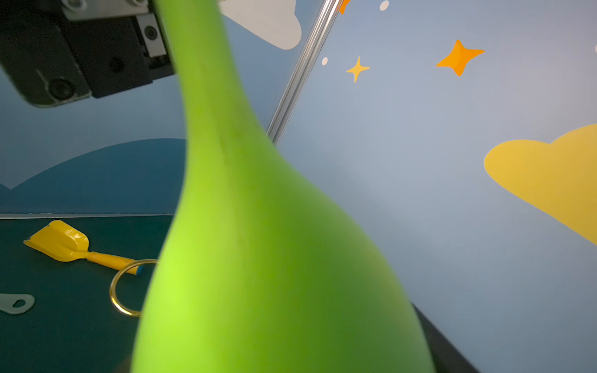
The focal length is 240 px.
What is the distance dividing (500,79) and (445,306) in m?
0.343

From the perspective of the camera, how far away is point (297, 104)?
0.698 m

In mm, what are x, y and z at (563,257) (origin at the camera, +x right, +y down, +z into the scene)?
(333, 84, 319)

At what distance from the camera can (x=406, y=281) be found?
1.484ft

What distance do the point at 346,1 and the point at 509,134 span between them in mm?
473

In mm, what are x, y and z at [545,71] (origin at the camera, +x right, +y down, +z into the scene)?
(337, -148, 328)

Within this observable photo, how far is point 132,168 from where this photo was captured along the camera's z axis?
23.40 inches

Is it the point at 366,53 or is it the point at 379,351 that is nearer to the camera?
the point at 379,351

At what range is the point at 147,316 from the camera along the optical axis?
0.204 ft

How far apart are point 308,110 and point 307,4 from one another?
0.816 feet

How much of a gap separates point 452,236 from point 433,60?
0.955 ft

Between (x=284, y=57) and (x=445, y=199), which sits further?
(x=284, y=57)

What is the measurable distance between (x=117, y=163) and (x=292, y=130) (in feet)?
1.530

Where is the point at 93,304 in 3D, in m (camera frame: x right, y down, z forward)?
(-0.372, 0.200, 0.428)

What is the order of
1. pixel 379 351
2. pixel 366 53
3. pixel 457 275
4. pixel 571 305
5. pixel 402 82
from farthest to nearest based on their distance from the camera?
1. pixel 366 53
2. pixel 402 82
3. pixel 457 275
4. pixel 571 305
5. pixel 379 351

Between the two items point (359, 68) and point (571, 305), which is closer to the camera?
point (571, 305)

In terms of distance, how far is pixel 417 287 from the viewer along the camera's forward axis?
1.440 ft

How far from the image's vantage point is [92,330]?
0.401 meters

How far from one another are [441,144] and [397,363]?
1.432 ft

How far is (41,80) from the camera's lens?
0.271 ft

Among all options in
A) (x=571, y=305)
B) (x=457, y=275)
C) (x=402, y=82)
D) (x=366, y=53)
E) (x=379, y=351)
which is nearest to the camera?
(x=379, y=351)

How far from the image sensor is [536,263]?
33.5 cm

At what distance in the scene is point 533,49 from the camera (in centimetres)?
33.7
